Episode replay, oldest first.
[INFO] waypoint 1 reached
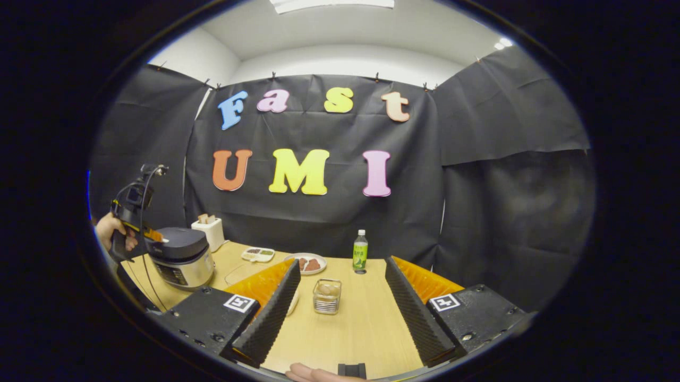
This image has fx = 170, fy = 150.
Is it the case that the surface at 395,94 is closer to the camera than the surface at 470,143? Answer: No.
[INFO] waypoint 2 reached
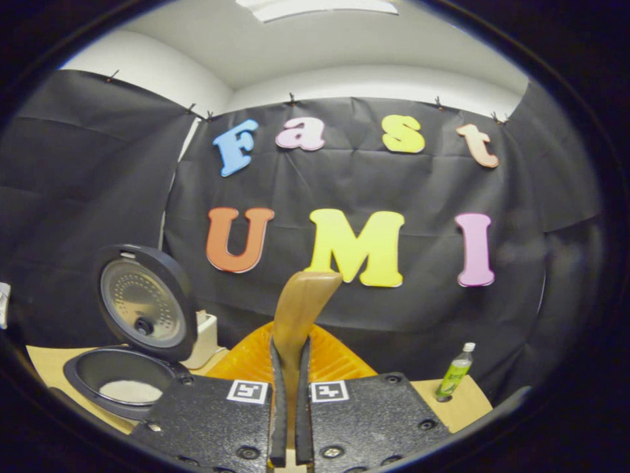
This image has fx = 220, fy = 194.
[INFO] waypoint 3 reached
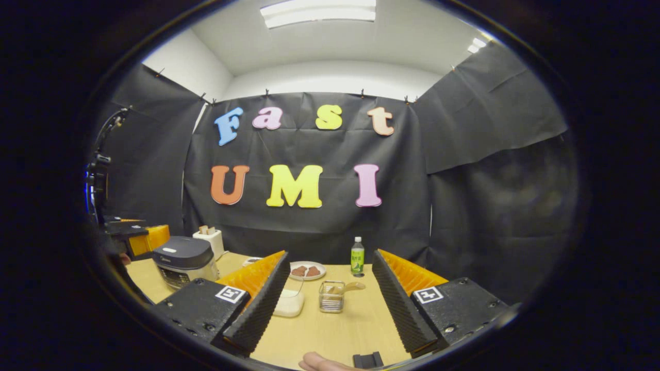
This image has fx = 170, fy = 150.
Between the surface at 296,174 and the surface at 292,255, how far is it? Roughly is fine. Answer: 58 centimetres.
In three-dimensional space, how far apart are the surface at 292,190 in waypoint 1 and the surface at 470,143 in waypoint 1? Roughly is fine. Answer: 107 centimetres.
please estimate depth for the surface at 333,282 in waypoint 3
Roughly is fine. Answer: 47 centimetres.
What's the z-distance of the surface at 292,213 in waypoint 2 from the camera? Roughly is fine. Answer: 80 centimetres.
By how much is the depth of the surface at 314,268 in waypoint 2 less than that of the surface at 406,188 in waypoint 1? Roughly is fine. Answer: 24 centimetres.
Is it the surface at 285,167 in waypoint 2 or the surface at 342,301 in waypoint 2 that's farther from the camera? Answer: The surface at 285,167 in waypoint 2.
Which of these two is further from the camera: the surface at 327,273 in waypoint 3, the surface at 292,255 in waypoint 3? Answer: The surface at 292,255 in waypoint 3.
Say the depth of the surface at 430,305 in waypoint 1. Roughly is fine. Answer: 6 centimetres.
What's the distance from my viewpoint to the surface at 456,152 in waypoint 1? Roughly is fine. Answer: 82 centimetres.
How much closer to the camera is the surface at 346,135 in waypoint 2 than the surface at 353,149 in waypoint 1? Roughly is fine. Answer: 15 centimetres.
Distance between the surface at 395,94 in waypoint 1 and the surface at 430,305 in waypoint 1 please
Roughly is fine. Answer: 130 centimetres.
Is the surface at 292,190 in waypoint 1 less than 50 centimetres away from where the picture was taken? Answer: No.
